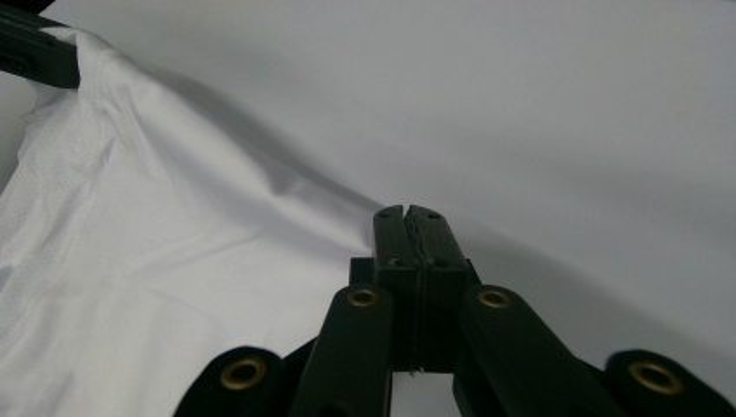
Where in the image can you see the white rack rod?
This image doesn't seem to have a white rack rod in it.
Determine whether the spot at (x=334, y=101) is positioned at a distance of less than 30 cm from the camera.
Yep.
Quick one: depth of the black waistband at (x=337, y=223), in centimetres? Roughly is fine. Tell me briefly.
I don't see a black waistband.
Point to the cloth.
(x=174, y=261)
